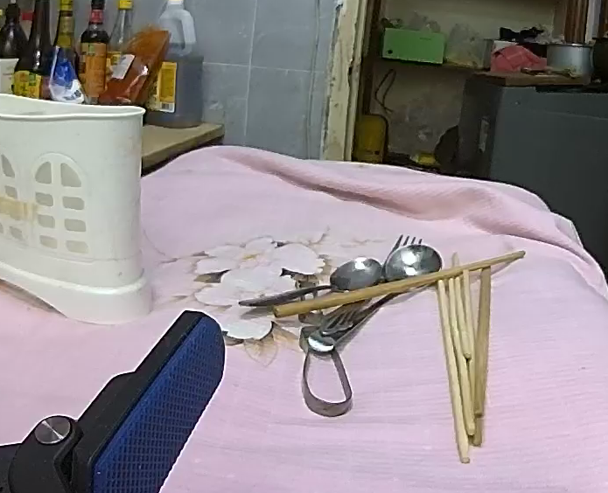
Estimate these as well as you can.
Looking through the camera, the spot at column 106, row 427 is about 8 cm away.
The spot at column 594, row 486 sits 19 cm from the camera.
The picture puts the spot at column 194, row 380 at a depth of 11 cm.
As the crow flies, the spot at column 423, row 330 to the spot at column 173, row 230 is 26 cm.
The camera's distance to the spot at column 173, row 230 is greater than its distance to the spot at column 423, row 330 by 15 cm.
